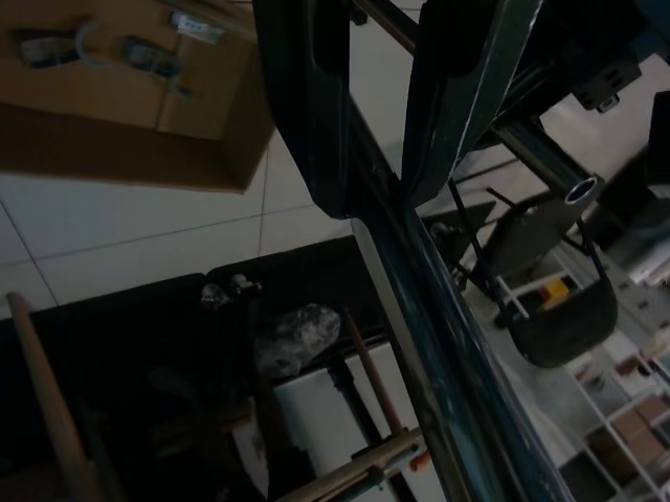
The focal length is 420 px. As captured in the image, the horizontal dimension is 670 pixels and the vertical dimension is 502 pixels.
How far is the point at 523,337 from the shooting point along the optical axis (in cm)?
116.9

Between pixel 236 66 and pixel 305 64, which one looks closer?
pixel 305 64

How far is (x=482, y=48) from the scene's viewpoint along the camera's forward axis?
63 millimetres

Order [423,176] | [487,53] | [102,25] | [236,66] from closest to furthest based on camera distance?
[487,53] < [423,176] < [102,25] < [236,66]

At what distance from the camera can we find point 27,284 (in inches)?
34.84

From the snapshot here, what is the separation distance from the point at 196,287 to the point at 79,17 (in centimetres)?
71.4

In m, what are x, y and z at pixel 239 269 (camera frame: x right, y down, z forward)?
(-0.279, 0.036, 1.195)

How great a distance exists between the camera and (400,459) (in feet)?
3.08

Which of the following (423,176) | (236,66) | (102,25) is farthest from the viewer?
(236,66)

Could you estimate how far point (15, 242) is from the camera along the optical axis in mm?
803

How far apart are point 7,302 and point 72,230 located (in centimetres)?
22.8

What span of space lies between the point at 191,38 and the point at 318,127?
706 millimetres

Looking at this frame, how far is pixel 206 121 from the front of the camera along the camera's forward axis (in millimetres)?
789

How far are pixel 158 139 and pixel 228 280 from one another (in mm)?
546

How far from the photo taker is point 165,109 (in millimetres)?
726

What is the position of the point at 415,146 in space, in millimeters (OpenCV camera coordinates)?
(16, -23, 85)

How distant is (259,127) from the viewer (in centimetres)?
72.1

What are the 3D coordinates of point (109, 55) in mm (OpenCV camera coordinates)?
(-342, -303, 619)

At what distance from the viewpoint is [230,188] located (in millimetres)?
746

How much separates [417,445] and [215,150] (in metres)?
0.78

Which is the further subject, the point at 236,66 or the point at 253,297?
the point at 253,297

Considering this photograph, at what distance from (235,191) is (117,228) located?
32.1 cm

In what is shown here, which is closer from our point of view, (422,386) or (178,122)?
(422,386)
